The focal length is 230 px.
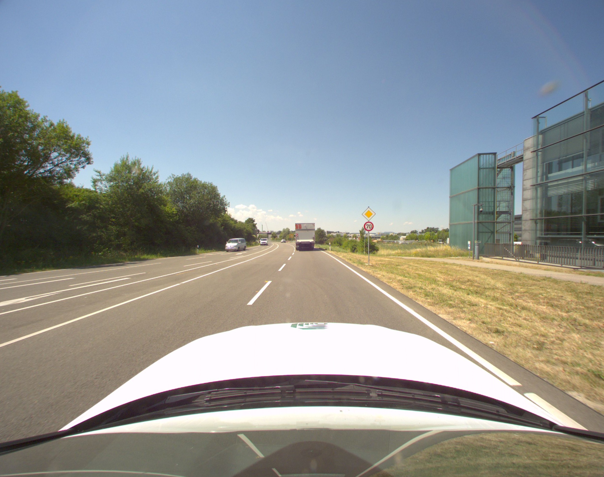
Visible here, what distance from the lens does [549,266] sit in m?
12.1

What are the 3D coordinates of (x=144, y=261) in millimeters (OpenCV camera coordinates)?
(-13587, 2026, 18939)

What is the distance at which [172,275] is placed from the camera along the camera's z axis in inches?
403

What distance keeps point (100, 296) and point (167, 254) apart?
73.2 feet

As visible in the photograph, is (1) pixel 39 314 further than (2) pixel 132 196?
No

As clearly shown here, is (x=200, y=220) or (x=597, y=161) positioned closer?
(x=597, y=161)

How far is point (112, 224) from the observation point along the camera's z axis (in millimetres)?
24255

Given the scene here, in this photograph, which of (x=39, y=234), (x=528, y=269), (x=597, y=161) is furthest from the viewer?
(x=39, y=234)

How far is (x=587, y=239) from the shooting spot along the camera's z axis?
40.8ft

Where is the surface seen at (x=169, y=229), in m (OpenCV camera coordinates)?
(-18.99, -1.01, 31.29)

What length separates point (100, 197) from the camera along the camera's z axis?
70.2ft

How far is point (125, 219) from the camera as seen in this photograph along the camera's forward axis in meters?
26.3

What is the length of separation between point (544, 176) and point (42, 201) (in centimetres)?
3736

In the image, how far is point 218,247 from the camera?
42063mm

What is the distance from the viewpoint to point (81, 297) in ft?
21.2

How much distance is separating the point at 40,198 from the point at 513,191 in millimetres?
43452

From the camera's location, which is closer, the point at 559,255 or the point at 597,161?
the point at 597,161

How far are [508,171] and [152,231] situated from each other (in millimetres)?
41762

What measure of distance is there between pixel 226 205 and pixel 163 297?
35.6m

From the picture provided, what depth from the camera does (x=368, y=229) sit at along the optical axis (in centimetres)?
1364

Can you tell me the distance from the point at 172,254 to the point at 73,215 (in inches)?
351

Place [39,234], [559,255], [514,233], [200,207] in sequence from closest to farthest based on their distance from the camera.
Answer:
[559,255]
[39,234]
[514,233]
[200,207]

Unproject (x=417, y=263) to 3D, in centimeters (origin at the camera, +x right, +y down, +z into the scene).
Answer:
(676, 155, 1374)
